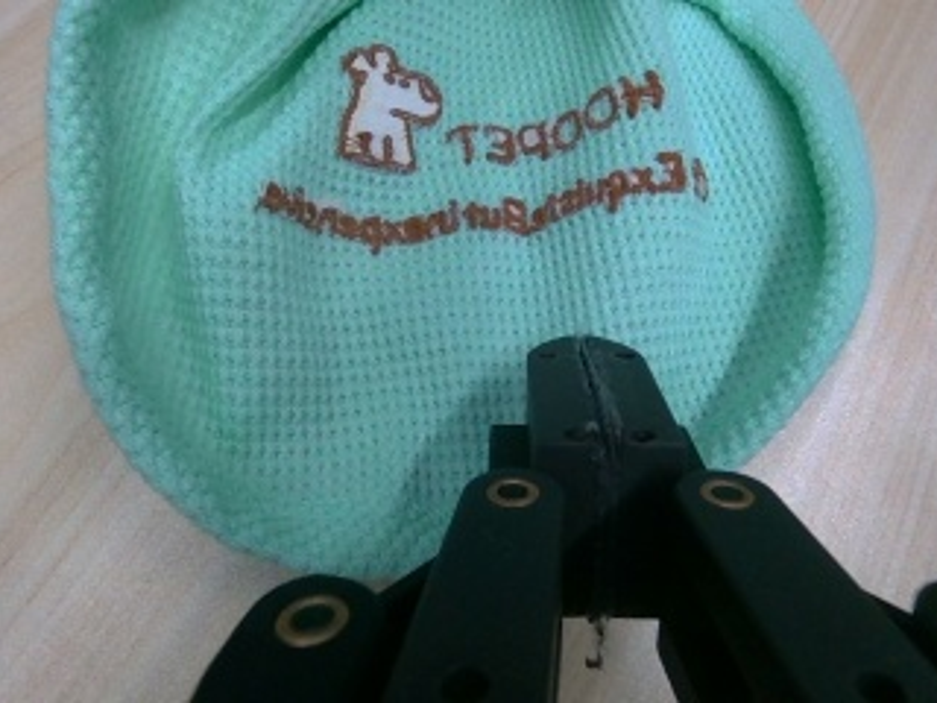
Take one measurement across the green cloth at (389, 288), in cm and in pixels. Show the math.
Real size ≈ 13.5 cm
Edge pixels: (57, 288), (865, 288)
Size in the image = 865 - 57 = 808 px
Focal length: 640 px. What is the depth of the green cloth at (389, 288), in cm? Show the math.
Depth = focal length × real size / size in the image = 640 × 13.5 / 808 = 10.7 cm
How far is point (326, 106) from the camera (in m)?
0.104
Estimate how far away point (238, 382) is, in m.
0.090
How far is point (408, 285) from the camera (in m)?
0.099
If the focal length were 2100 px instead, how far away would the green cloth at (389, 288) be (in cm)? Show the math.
Depth = focal length × real size / size in the image = 2100 × 13.5 / 808 = 35.1 cm
